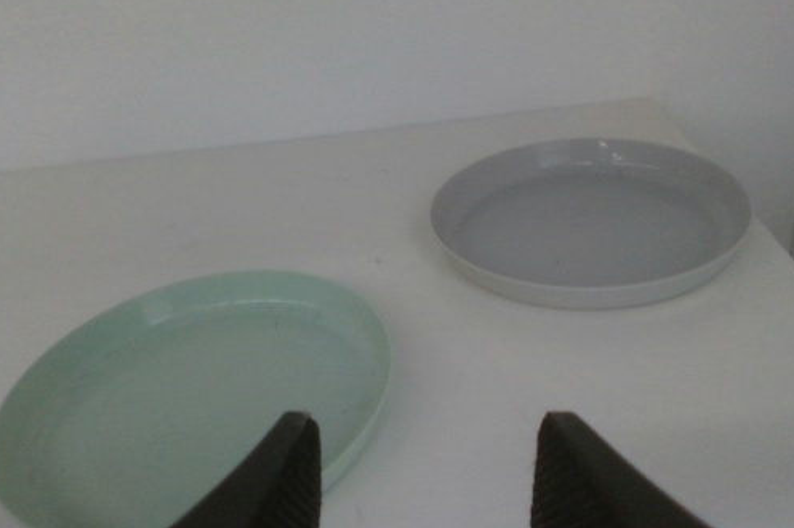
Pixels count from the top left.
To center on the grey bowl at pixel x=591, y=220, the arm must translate right.
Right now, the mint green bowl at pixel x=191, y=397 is 263 millimeters from the gripper tips.
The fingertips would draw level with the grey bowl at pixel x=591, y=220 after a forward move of 342 millimeters.
